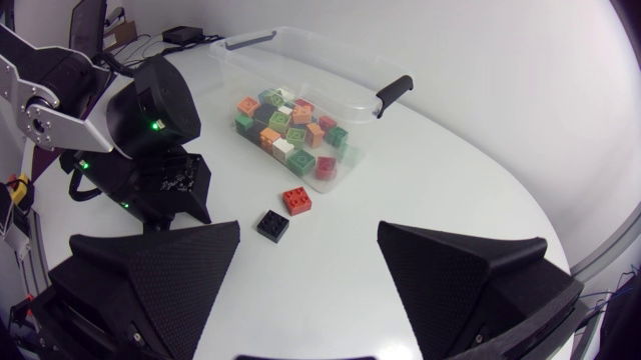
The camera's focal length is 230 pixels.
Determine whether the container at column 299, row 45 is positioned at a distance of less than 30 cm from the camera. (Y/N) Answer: N
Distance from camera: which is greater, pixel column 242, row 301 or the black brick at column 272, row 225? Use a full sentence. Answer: Looking at pixel column 242, row 301 and the black brick at column 272, row 225, the one further back is the black brick at column 272, row 225.
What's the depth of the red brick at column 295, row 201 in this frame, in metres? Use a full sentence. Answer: From the viewpoint of this photo, the red brick at column 295, row 201 is 0.315 m away.
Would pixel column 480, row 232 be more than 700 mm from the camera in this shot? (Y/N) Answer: N
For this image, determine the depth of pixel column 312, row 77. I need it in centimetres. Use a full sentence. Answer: The estimated depth of pixel column 312, row 77 from the camera is 42.2 cm.
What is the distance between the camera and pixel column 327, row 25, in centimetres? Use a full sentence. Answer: The distance from the camera to pixel column 327, row 25 is 58.0 cm.
